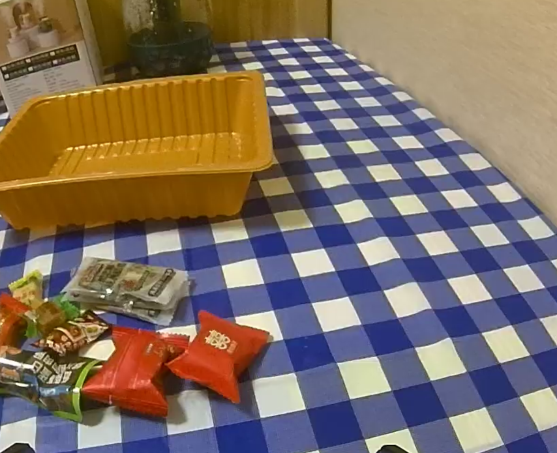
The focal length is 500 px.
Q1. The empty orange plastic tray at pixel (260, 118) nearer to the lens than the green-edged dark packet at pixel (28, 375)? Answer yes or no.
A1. No.

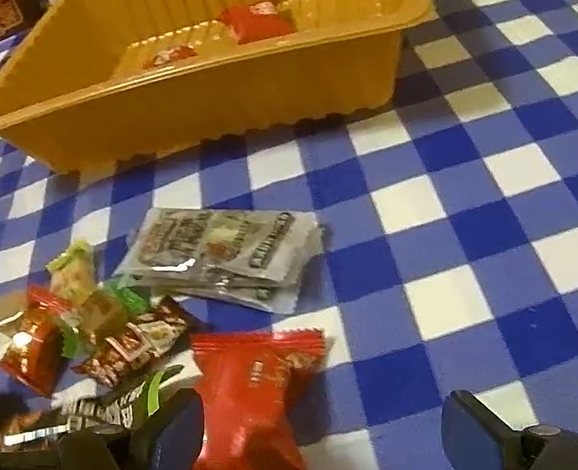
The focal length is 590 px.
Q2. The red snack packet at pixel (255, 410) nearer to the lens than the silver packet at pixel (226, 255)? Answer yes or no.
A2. Yes.

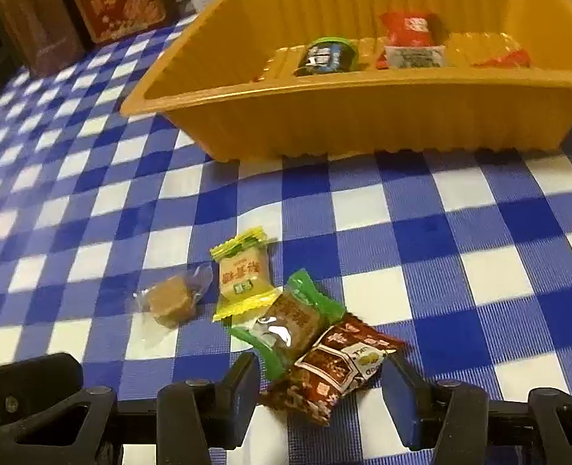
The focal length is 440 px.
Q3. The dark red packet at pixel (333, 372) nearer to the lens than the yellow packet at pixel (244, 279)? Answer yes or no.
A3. Yes.

